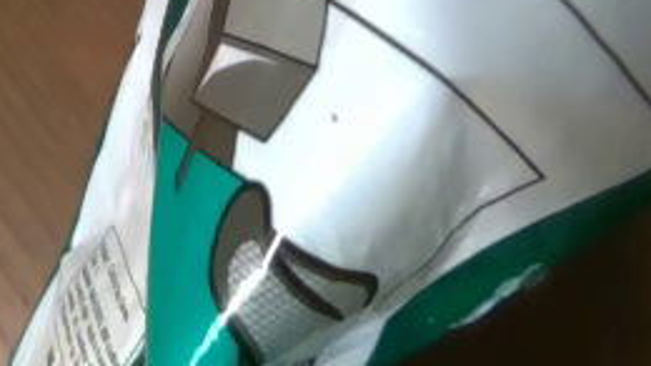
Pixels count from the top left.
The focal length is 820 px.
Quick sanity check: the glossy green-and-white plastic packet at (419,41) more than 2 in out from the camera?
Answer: yes
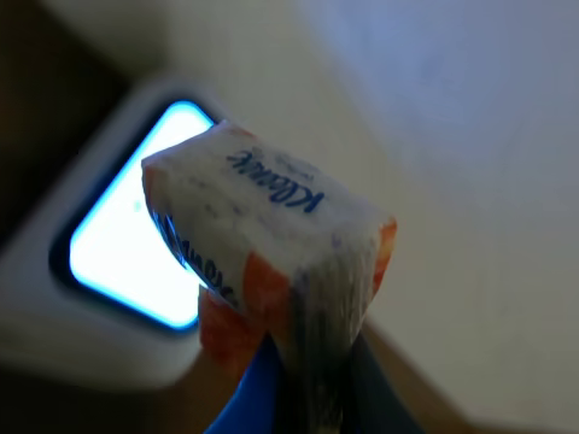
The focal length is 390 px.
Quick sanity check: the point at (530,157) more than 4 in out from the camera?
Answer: yes
